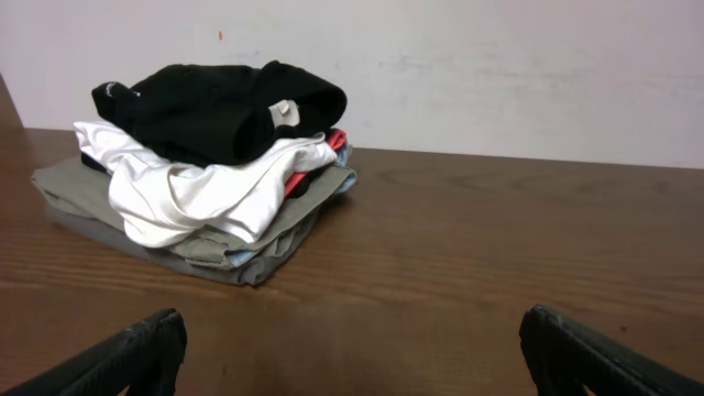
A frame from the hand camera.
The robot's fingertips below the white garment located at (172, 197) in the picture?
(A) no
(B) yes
(B)
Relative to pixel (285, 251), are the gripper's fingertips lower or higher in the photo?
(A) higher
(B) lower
(B)
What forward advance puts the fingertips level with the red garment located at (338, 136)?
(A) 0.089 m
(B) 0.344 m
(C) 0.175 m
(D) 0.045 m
(B)
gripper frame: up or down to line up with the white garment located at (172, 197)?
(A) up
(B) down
(B)
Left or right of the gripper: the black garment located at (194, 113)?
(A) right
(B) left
(B)
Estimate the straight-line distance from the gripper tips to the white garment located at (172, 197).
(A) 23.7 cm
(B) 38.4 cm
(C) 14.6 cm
(A)
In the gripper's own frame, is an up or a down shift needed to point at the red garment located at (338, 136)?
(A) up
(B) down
(B)
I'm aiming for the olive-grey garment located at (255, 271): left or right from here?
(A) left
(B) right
(A)
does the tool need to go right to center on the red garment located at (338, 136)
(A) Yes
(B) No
(B)
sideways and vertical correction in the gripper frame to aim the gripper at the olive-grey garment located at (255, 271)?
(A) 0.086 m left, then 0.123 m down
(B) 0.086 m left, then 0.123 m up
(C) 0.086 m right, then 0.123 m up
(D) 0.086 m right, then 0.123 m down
(A)
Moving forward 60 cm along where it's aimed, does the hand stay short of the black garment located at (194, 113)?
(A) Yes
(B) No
(B)
